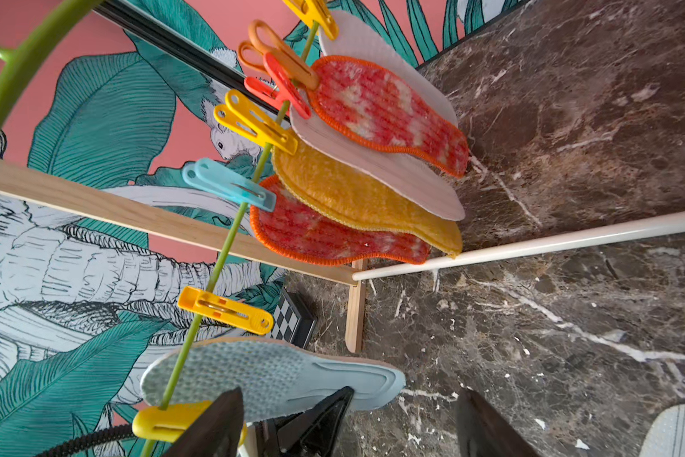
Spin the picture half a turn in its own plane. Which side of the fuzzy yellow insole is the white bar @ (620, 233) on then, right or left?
left

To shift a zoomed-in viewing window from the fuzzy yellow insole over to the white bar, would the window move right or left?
right

